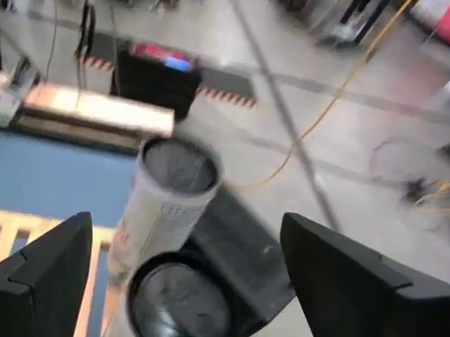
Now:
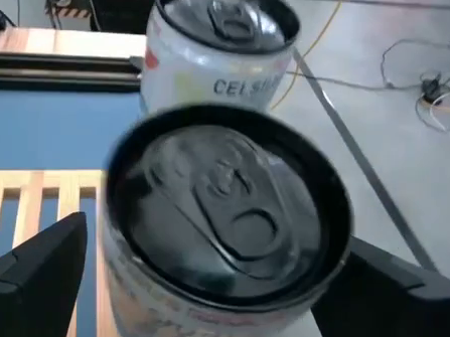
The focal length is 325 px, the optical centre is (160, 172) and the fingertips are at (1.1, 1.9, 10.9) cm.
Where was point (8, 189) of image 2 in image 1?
[21, 229]
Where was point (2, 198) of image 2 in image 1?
[15, 236]
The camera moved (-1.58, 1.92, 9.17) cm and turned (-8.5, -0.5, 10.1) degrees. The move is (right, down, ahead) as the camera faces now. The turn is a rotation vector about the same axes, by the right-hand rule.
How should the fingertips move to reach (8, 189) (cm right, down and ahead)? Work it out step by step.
Same point in image 1: (21, 229)
Lens distortion: small
Without the rotation = (21, 229) rotated by (8.5, 0.5, -10.1) degrees = (35, 203)
Parallax in x = 35 - 8 = 27 px
Pixels from centre = 35 - 160 = -125 px
Depth = (focal length · move right - pixels from centre · move ahead) / parallax = (325 · (-1.58) - (-125) · 9.17) / 27 = (-513.5 - (-1146.25)) / 27 = 632.75 / 27 = 23.4 cm
Right of the camera = (x - centre x) · depth / focal length = (8 - 160) · 23.4 / 325 = -10.9 cm
Down from the camera = (y - centre y) · depth / focal length = (189 - 172) · 23.4 / 325 = 1.2 cm
From the fingertips = (right, down, depth) - fingertips = (-10.9, 1.2, 23.4) - (1.1, 1.9, 10.9) = (-12.0, -0.7, 12.5) cm
Between the fingers? no
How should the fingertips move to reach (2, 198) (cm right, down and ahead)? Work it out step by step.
Same point in image 1: (15, 236)
Lens distortion: small
Without the rotation = (15, 236) rotated by (8.5, 0.5, -10.1) degrees = (31, 210)
Parallax in x = 31 - 2 = 29 px
Pixels from centre = 31 - 160 = -129 px
Depth = (focal length · move right - pixels from centre · move ahead) / parallax = (325 · (-1.58) - (-129) · 9.17) / 29 = (-513.5 - (-1182.93)) / 29 = 669.43 / 29 = 23.1 cm
Right of the camera = (x - centre x) · depth / focal length = (2 - 160) · 23.1 / 325 = -11.2 cm
Down from the camera = (y - centre y) · depth / focal length = (198 - 172) · 23.1 / 325 = 1.8 cm
From the fingertips = (right, down, depth) - fingertips = (-11.2, 1.8, 23.1) - (1.1, 1.9, 10.9) = (-12.3, -0.1, 12.2) cm
Between the fingers? no
